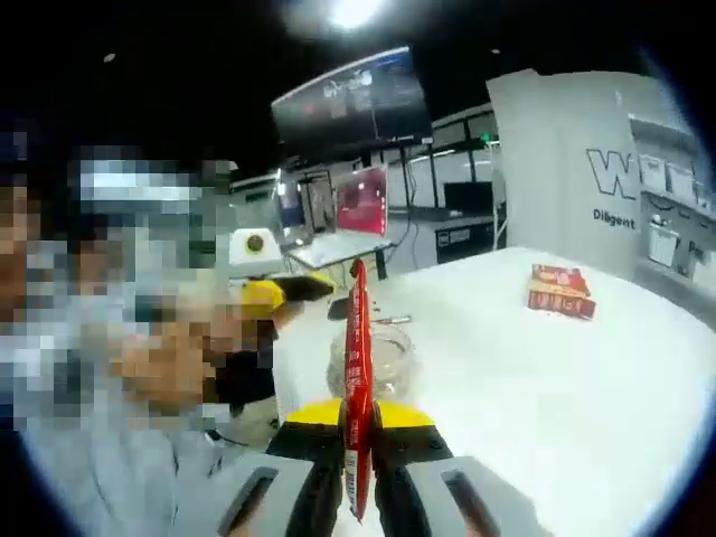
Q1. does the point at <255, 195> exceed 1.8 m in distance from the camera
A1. Yes

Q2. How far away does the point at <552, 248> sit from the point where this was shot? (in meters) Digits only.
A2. 1.87

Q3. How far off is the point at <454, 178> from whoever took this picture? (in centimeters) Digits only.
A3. 367

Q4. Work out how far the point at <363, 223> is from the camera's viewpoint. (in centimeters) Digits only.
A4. 78

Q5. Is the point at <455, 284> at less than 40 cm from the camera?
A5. No

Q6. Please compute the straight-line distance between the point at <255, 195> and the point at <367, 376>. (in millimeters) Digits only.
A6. 5016

